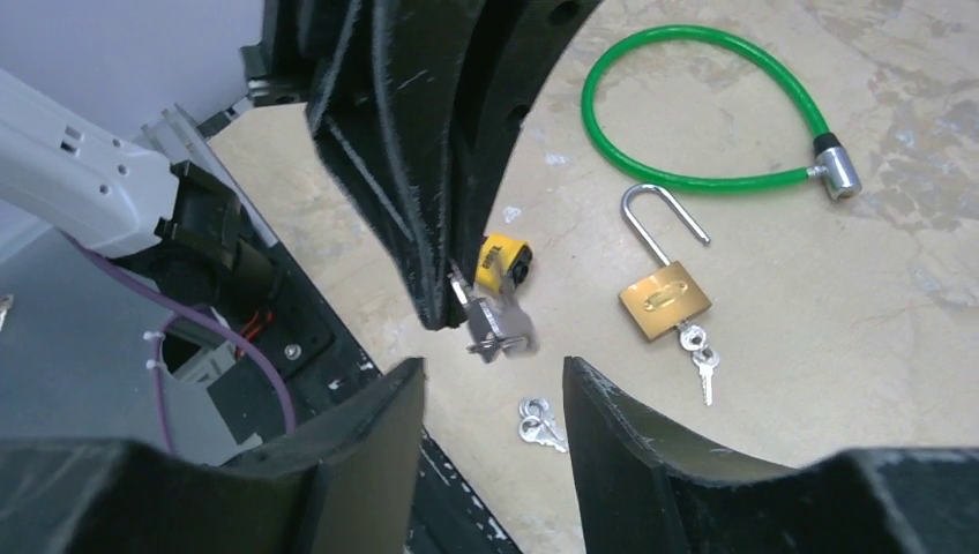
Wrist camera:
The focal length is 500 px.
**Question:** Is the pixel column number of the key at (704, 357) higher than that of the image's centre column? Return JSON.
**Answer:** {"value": "yes"}

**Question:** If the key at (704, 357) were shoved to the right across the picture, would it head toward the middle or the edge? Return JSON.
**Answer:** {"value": "the edge"}

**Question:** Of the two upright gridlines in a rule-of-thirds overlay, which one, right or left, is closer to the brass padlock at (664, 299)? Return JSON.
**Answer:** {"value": "right"}

